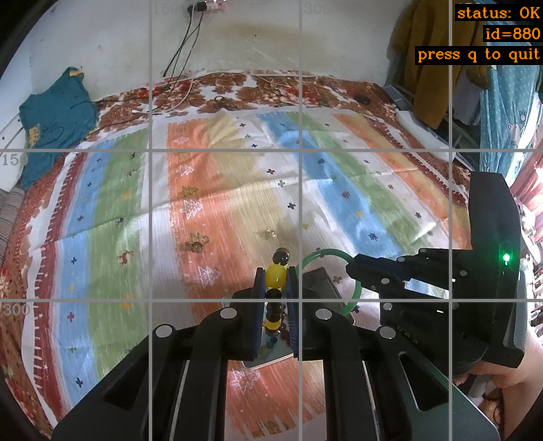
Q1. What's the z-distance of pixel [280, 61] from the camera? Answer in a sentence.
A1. It's 84.3 cm away.

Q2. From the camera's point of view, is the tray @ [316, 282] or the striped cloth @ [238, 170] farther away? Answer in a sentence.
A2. The striped cloth is deeper.

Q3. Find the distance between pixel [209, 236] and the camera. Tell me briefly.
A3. Around 35.4 cm.

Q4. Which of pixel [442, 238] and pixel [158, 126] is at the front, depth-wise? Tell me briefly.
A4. Looks like pixel [442, 238].

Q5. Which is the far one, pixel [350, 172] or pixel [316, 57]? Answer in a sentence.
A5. That's pixel [316, 57].

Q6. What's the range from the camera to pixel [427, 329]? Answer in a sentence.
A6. Pixel [427, 329] sits about 9.0 cm away.

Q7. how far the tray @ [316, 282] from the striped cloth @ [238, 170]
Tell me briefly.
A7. ~31.5 cm

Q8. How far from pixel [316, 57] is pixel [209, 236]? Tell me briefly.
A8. approx 111.7 cm

